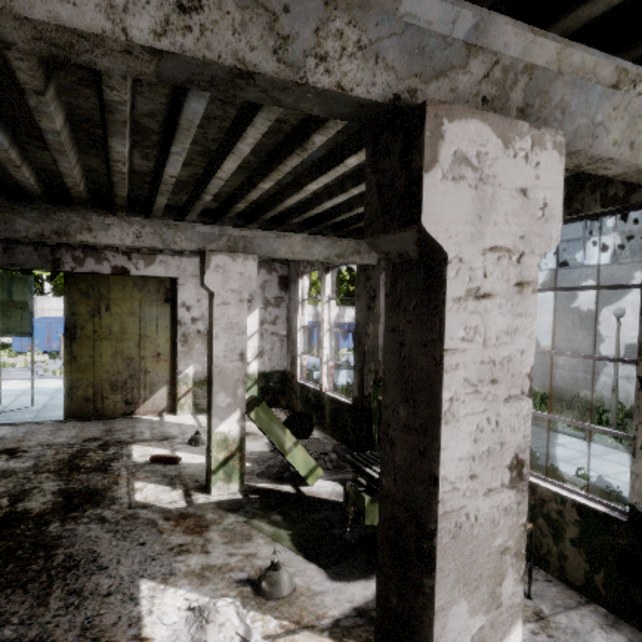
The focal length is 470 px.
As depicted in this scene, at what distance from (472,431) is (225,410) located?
20.0 feet

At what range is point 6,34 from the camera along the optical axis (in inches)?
67.2

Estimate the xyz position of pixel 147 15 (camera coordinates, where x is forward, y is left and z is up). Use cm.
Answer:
(170, 60, 105)

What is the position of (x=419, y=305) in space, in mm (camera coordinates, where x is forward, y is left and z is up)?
(2273, -480, 72)

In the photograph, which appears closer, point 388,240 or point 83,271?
point 388,240

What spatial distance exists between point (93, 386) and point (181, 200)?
7.72 meters

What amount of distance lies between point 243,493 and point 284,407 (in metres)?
6.89

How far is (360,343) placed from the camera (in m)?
10.0

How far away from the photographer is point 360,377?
10015 mm

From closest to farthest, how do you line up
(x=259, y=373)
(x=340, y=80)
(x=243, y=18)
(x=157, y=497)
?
(x=243, y=18) → (x=340, y=80) → (x=157, y=497) → (x=259, y=373)

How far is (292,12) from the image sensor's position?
1.84m

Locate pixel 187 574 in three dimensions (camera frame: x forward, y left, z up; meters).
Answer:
(5.37, 1.51, -2.89)

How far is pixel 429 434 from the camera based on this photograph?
2170 mm

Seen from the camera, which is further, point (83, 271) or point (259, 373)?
point (259, 373)

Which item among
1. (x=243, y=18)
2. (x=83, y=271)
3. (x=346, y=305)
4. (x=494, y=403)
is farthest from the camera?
(x=346, y=305)

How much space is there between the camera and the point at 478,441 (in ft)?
7.12

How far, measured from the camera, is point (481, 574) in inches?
86.6

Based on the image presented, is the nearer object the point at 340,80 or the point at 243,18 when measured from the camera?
the point at 243,18

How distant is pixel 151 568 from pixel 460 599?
4518 mm

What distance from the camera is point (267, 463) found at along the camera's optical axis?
30.4 feet

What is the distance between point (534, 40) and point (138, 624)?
5505mm

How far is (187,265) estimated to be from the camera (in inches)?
532

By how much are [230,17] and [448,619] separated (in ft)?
8.80
